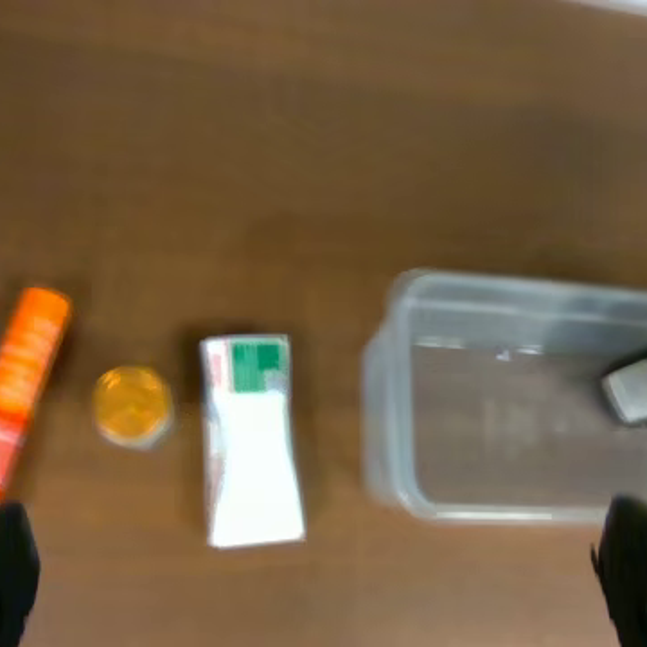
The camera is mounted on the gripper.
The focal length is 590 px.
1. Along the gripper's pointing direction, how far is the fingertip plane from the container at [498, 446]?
approx. 0.260 m
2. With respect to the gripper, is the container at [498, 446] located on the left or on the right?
right
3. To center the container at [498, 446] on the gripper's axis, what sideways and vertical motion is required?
0.123 m to the right, then 0.185 m down
